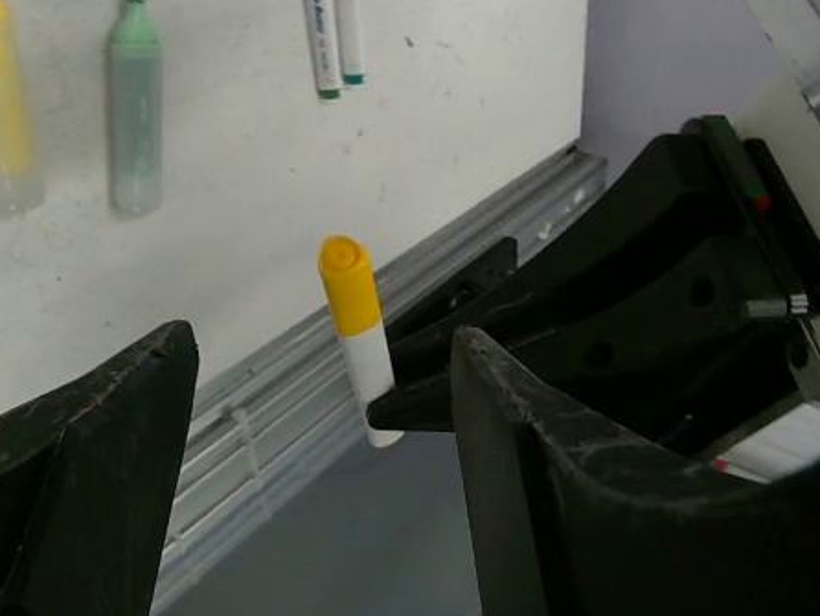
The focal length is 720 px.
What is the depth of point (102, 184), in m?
0.341
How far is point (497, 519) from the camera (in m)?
0.101
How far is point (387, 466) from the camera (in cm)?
61.6
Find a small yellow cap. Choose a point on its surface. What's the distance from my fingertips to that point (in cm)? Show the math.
Where the fingertips would meet: at (320, 342), depth: about 14.9 cm
Small yellow cap: at (346, 267), depth: about 17.1 cm
Ahead = object depth - fingertip depth = 17.1 - 14.9 = 2.2 cm
Right of the fingertips: about 0.5 cm
Down from the fingertips: about -1.5 cm
Total distance = sqrt(ahead^2 + right^2 + down^2) = sqrt(2.2^2 + 0.5^2 + (-1.5)^2) = 2.7 cm
